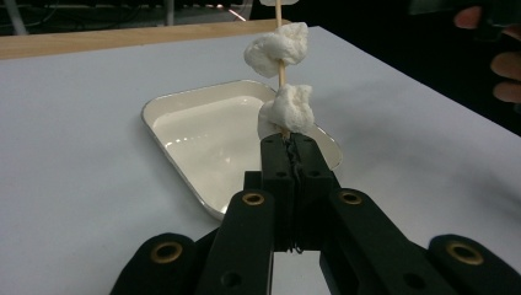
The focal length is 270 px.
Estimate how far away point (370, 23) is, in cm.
84.1
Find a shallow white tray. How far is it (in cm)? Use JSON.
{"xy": [199, 119], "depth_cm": 26.7}
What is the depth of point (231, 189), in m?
0.214
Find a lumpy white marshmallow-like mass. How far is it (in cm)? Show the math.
Pixel: (280, 46)
Opposite edges: (271, 33), (287, 64)
Size in pixels = √((287 - 271)² + (64 - 33)²) = 35 px
True size ≈ 1.3 cm
Distance = focal length · true size / size in pixels = 270 · 1.3 / 35 = 10.0 cm
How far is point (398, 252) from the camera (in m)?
0.052
